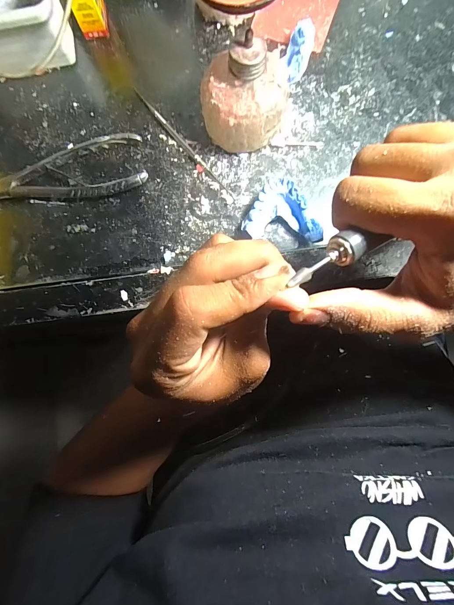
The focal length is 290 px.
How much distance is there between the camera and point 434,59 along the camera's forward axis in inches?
11.14

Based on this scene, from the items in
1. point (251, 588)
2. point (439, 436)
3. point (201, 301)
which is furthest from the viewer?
point (439, 436)

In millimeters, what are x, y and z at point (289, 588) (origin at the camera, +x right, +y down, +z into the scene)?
(33, 149, 150)

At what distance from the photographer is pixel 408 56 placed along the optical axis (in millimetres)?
285

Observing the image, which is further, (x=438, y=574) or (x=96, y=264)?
(x=96, y=264)

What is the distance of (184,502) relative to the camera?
20.4 centimetres

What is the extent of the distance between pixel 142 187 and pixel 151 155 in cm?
3.4

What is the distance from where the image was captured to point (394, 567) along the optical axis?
162mm

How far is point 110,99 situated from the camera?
11.64 inches

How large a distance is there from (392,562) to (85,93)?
45.4 cm

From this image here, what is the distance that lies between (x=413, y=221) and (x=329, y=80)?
249 millimetres

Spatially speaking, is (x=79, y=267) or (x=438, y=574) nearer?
(x=438, y=574)

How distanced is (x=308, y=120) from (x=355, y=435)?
0.288 m

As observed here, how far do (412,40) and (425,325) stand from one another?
0.321 metres

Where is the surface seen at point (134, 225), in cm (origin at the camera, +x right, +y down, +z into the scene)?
(-8.9, -7.4, 27.7)

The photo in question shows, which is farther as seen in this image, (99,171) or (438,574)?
(99,171)

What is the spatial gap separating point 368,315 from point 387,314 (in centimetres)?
1.2

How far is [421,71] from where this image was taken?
0.925 feet

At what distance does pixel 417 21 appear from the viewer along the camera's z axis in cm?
28.9

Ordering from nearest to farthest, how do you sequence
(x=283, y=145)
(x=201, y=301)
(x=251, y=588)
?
(x=201, y=301) → (x=251, y=588) → (x=283, y=145)

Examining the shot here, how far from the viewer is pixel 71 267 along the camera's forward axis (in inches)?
10.85

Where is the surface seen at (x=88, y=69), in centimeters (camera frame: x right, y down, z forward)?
(-14.6, -24.6, 30.5)

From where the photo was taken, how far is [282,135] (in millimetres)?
281
